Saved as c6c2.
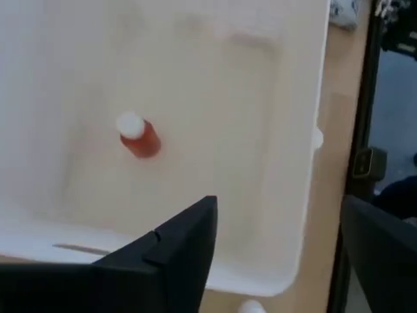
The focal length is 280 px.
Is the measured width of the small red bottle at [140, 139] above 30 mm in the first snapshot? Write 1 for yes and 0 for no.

1

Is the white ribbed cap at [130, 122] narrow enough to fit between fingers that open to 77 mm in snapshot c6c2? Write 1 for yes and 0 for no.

1

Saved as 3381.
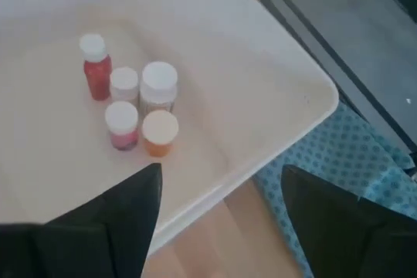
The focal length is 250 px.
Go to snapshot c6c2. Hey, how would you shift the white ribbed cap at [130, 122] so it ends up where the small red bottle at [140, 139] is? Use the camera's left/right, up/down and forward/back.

Right 6 mm, then down 19 mm, then forward 14 mm

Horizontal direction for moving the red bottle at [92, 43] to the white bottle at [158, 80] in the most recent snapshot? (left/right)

Right

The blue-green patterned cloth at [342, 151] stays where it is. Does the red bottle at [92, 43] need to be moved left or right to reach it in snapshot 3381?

Right

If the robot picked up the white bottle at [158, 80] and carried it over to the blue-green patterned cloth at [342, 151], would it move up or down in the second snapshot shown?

Down

